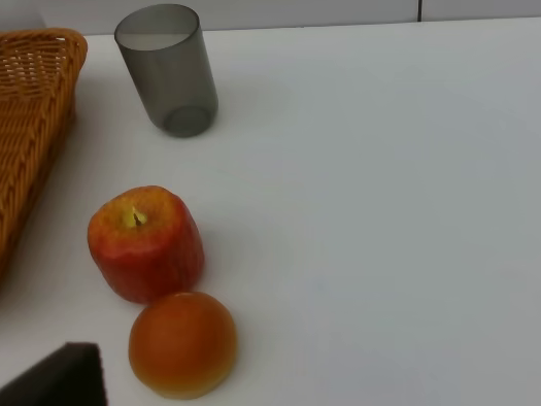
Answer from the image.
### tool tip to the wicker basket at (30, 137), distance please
42 cm

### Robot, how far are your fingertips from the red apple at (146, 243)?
30 cm

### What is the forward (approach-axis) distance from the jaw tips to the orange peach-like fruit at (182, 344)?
21 cm

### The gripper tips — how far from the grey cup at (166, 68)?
42 cm

